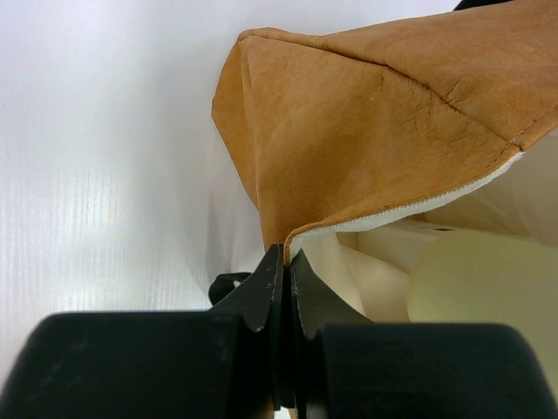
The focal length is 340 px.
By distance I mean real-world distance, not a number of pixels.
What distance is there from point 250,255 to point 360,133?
0.22 meters

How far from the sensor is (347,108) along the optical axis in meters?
0.16

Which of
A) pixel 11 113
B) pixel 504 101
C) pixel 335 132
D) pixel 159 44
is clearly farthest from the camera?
pixel 159 44

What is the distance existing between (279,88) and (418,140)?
0.325 feet

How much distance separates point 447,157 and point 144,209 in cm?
25.5

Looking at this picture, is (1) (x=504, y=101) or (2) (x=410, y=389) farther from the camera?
(1) (x=504, y=101)

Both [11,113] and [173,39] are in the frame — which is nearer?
[11,113]

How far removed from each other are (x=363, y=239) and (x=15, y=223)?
1.010 ft

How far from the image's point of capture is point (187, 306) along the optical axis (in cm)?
32.1

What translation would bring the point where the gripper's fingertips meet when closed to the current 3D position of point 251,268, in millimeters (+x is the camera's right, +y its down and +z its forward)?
(-33, 40, 195)

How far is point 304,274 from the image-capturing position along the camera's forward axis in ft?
0.36

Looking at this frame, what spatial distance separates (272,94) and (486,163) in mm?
133

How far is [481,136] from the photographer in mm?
108

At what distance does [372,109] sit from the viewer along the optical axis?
15.1cm

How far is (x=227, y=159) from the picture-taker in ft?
1.06

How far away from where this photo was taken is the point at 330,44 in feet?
0.62

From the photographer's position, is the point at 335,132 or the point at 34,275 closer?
the point at 335,132

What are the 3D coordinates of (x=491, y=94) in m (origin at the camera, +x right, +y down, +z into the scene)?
(0.067, -0.037, 0.109)

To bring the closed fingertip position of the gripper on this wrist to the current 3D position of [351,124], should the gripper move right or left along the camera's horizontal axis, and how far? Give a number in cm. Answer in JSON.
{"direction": "right", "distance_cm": 3.1}

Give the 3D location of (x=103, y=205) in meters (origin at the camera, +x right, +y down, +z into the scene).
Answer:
(-0.151, -0.004, 0.283)

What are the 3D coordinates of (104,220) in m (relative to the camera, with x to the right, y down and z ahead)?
(-0.151, 0.009, 0.285)

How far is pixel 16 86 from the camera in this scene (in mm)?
251

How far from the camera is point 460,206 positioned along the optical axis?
35.2 centimetres

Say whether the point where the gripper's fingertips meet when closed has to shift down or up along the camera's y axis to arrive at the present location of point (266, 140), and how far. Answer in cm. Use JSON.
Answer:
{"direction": "up", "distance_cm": 5.8}

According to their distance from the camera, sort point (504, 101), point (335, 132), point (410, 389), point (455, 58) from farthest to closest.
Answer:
point (335, 132) → point (455, 58) → point (504, 101) → point (410, 389)

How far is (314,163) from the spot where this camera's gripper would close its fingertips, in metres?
0.05

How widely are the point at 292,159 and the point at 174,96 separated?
177mm
